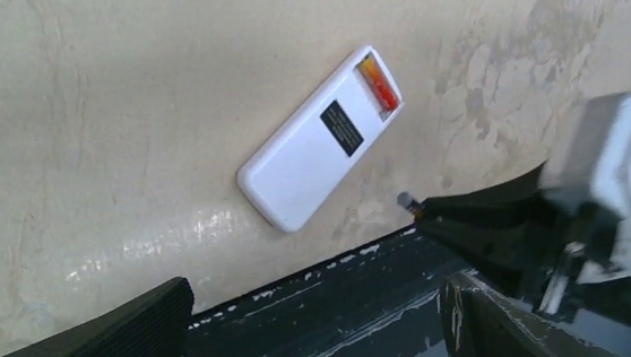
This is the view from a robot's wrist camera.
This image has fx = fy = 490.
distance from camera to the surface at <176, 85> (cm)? I'd say 27.2 centimeters.
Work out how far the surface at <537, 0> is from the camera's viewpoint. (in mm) Somewhere near 453 millimeters.
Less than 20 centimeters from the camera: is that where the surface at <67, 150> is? No
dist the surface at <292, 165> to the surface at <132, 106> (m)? It's about 0.094 meters.
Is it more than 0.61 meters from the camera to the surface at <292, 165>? No
